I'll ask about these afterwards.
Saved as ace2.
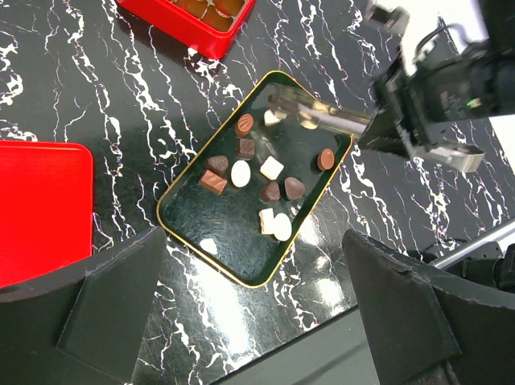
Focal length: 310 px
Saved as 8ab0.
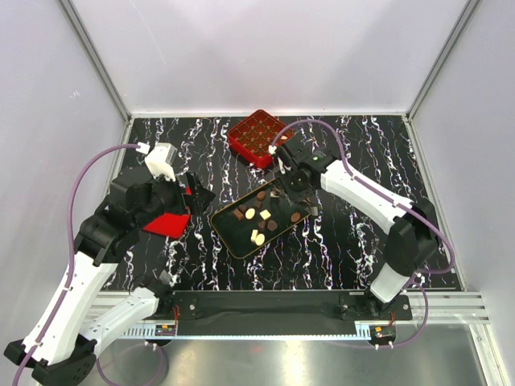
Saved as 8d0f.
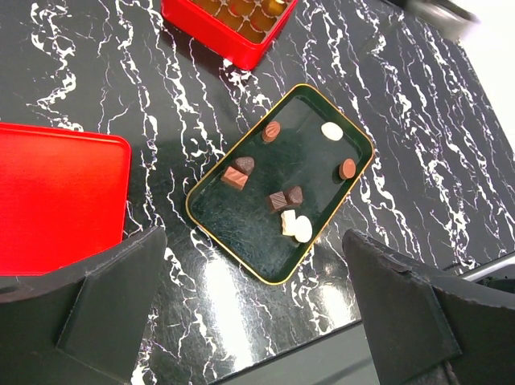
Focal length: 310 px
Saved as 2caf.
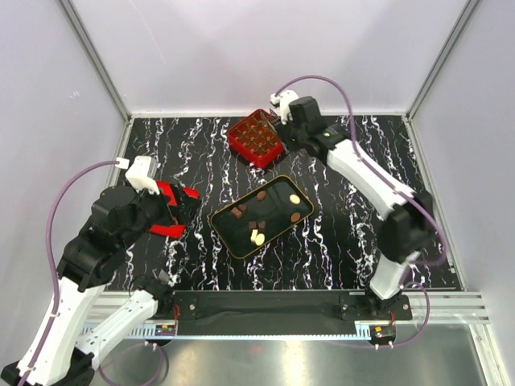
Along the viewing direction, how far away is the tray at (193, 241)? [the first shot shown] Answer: 42.4 cm
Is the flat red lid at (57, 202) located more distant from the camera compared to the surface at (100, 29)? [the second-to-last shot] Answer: No
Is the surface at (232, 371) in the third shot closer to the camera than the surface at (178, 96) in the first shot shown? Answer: Yes
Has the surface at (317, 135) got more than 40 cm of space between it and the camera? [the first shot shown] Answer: Yes
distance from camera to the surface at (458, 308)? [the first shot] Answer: 7.0 cm
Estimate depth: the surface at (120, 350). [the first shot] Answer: 10.0 cm
